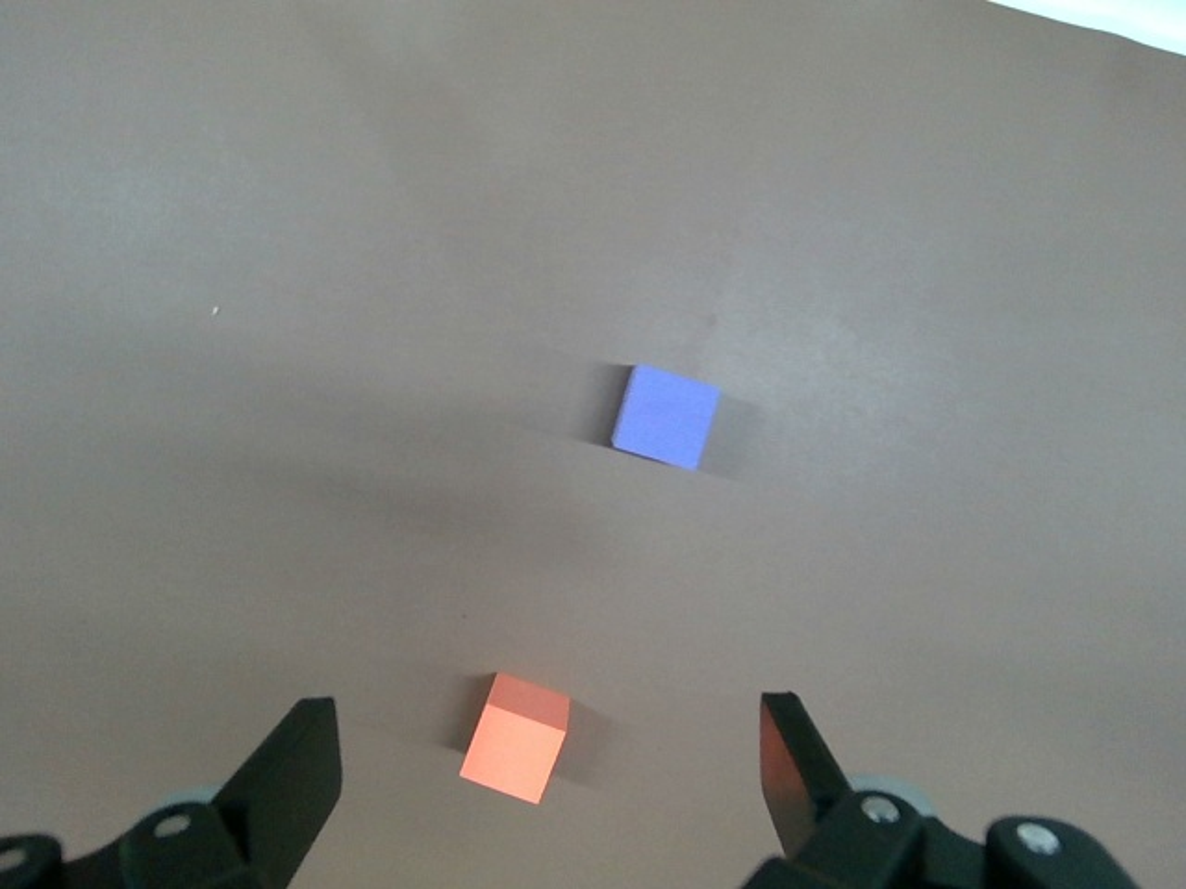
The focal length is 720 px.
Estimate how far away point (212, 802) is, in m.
0.113
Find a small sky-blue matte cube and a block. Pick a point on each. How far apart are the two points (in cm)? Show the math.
Small sky-blue matte cube: pixel (664, 421), depth ≈ 49.6 cm
Block: pixel (521, 732), depth ≈ 52.0 cm
Gap in the image plane ≈ 24.7 cm
Depth gap = 52.0 − 49.6 = 2.4 cm
Distance = √(gap in the image plane² + depth gap²) = √(24.7² + 2.4²) = 24.8 cm
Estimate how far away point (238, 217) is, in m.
0.538
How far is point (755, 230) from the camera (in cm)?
53.9
